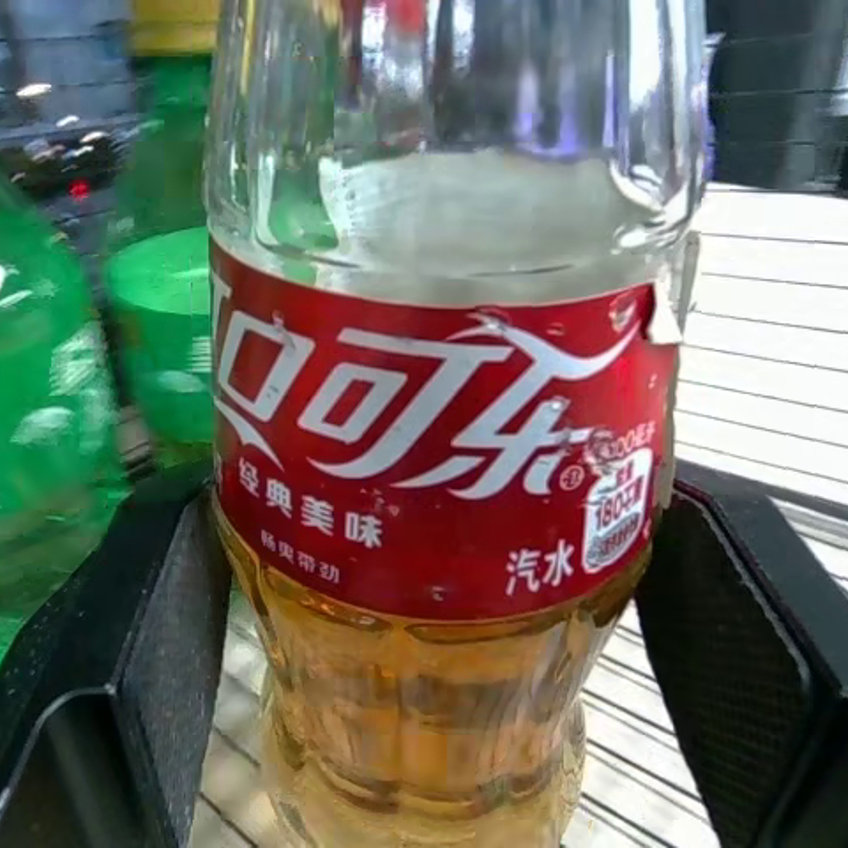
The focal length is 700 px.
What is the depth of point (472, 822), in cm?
8.7
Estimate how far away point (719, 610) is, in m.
0.07
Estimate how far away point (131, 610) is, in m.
0.06
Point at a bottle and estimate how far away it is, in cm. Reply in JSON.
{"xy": [407, 318], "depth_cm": 5.8}
